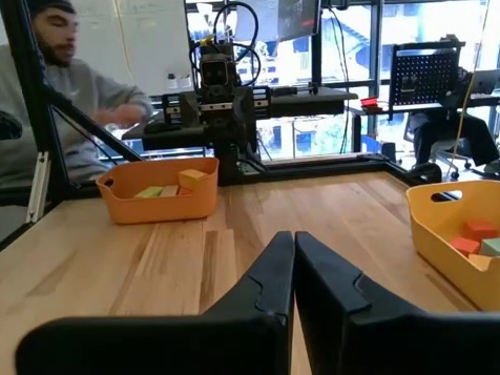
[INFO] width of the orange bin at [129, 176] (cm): 19.0
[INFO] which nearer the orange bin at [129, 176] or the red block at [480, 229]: red block
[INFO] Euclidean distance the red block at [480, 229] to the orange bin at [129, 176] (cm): 59.7
